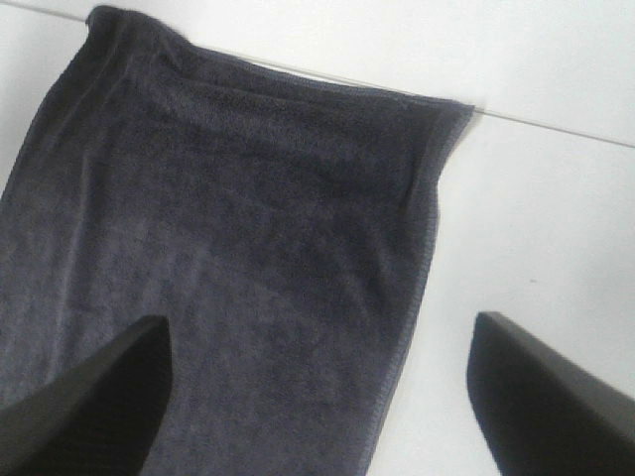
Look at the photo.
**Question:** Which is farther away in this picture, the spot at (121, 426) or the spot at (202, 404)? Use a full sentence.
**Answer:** Of the spot at (121, 426) and the spot at (202, 404), the one sitting further away is the spot at (202, 404).

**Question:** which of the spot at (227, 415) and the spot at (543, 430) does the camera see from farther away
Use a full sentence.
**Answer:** Given the spot at (227, 415) and the spot at (543, 430), the farther one from the lens is the spot at (227, 415).

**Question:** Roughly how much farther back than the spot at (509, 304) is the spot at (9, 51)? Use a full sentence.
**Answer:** Behind the spot at (509, 304), at a greater camera distance, sits the spot at (9, 51), by 123 mm.

